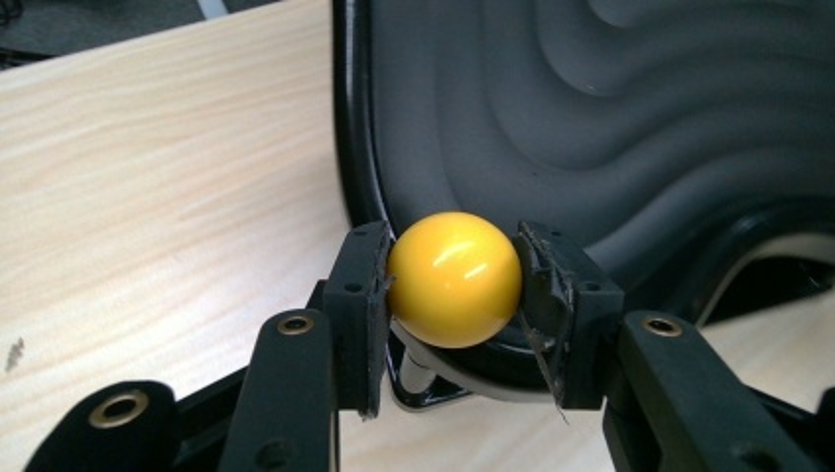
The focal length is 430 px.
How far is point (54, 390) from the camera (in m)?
0.20
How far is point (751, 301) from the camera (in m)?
0.25
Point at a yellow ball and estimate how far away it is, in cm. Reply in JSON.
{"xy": [453, 260], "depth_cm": 9.2}
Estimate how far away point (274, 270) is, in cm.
24.3
